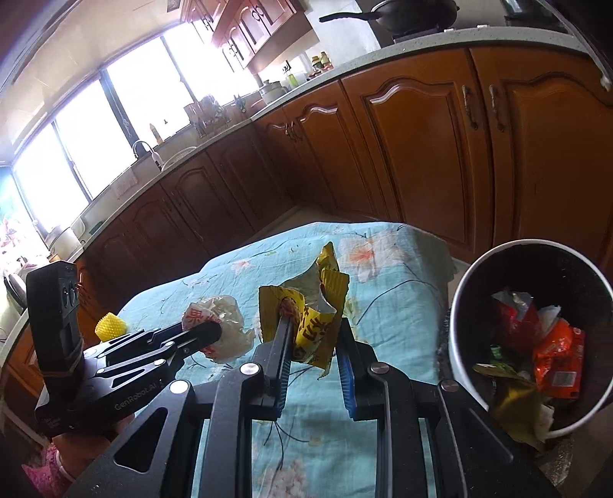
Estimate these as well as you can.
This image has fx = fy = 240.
Looking through the camera, the bin at 459,321 is about 6.7 inches away.
The segment joining point 264,455 and the bin at 459,321 has a length of 8.5 inches.
The real-world distance between point 177,212 and point 422,224 is approximately 54.8 inches.
From the viewpoint of this photo, point 508,333 is 6.5 inches away.
